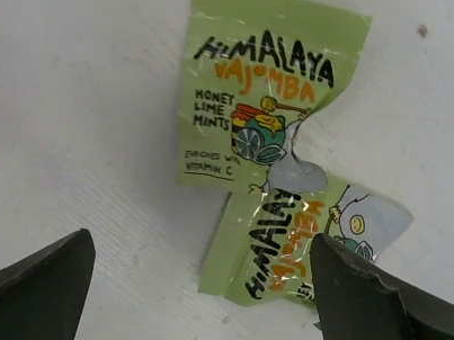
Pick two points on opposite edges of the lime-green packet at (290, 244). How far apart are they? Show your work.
Physical size ≈ 12.2 cm
Endpoints: (205, 261), (411, 221)
Size in pixels = √((411 - 205)² + (261 - 221)²) = 210 px
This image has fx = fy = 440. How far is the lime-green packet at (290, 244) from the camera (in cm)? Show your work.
Depth = focal length · physical size / size in pixels = 440 · 12.2 / 210 = 25.6 cm
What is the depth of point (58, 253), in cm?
11.8
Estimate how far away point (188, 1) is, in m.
0.23
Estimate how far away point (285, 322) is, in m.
0.27
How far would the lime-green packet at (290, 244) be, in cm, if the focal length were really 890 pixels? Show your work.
Depth = focal length · physical size / size in pixels = 890 · 12.2 / 210 = 51.7 cm
